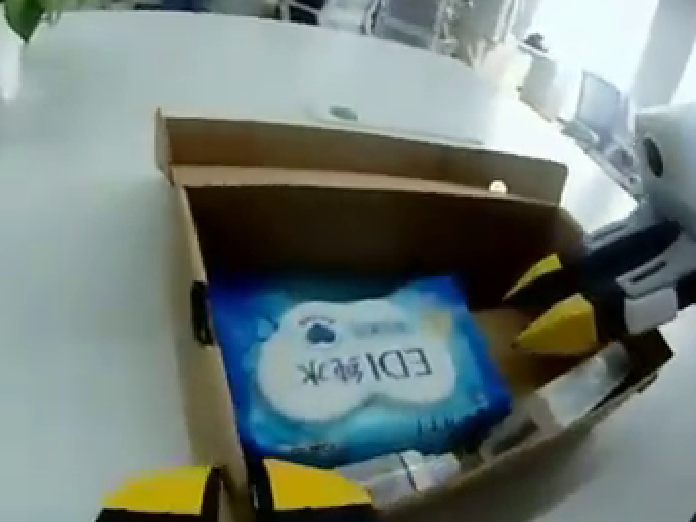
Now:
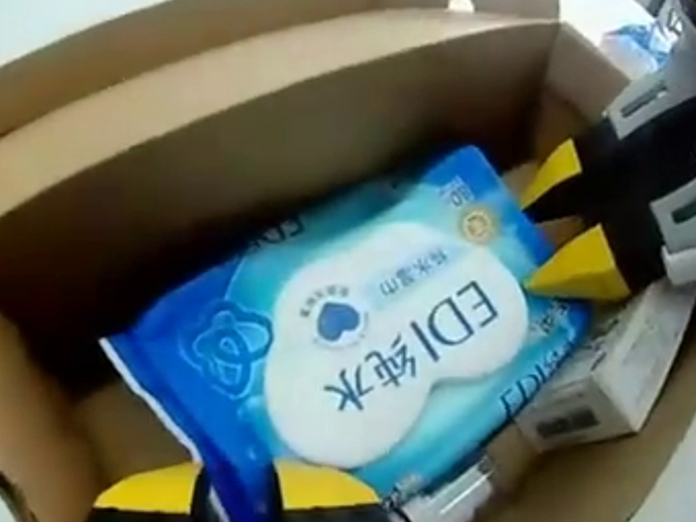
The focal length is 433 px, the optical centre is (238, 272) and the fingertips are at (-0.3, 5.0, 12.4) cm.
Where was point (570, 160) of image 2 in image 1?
[552, 263]
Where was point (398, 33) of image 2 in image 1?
[449, 188]
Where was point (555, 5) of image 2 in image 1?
[559, 195]
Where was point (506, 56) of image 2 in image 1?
[514, 218]
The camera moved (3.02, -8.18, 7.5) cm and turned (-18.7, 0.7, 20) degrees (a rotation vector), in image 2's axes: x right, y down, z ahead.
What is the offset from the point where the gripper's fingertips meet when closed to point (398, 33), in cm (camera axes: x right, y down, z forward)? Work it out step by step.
In image 1: (449, 188)
Lens distortion: too large to triangulate
Depth ≈ 15.3 cm
Right of the camera ≈ 6.7 cm
Down from the camera ≈ -10.0 cm
Offset = (right, down, depth) - fingertips = (6.7, -10.0, 15.3) - (-0.3, 5.0, 12.4) = (7.0, -15.0, 2.9) cm
Would closing now pinch that exact spot? no
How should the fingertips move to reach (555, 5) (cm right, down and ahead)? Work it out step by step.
In image 1: (559, 195)
Lens distortion: too large to triangulate
Depth ≈ 15.0 cm
Right of the camera ≈ 16.9 cm
Down from the camera ≈ -14.2 cm
Offset = (right, down, depth) - fingertips = (16.9, -14.2, 15.0) - (-0.3, 5.0, 12.4) = (17.2, -19.2, 2.6) cm
Would closing now pinch that exact spot? no
